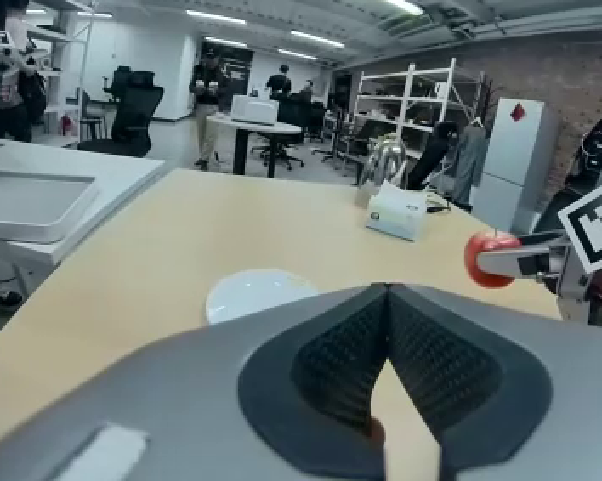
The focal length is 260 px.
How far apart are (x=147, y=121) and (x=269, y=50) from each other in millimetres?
3740

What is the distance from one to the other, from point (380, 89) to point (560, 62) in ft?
10.761

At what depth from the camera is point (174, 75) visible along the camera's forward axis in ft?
16.034

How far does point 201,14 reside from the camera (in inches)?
156.64

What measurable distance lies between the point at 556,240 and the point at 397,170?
52.5 centimetres

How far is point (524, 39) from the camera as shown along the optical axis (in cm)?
160.9

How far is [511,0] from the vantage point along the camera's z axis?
140.5 centimetres

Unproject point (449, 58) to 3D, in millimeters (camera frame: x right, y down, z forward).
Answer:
(2191, -2769, 2809)

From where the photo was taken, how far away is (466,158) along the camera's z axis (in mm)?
2383

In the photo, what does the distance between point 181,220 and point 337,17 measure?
5035mm

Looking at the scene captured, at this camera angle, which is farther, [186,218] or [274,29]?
[274,29]

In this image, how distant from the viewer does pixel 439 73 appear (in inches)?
100.55

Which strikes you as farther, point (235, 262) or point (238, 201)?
point (238, 201)

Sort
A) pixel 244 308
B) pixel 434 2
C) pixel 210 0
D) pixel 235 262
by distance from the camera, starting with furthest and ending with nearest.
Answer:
pixel 210 0 → pixel 434 2 → pixel 235 262 → pixel 244 308

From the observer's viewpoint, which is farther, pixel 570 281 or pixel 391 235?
pixel 391 235

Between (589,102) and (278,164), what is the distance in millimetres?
4204

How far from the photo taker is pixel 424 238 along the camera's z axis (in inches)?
23.64

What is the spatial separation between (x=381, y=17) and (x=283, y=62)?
228.7 centimetres

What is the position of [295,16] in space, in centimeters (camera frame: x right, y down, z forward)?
(-41.6, -419.8, 383.2)

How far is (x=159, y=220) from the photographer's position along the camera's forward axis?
1.810ft

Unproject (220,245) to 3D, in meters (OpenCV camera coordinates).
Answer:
(-0.149, 0.012, 0.504)

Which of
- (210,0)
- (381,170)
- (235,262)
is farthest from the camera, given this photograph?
(210,0)

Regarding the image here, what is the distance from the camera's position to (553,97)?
153.4cm
